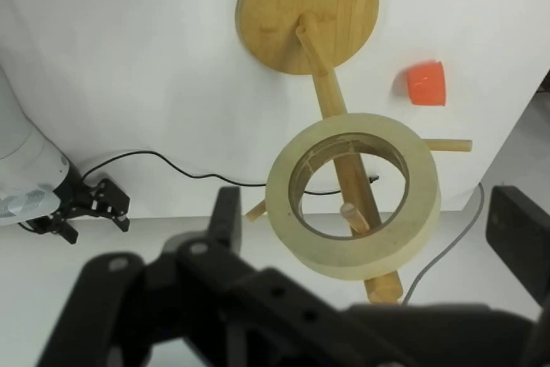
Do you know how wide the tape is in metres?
0.107
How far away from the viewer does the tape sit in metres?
0.267
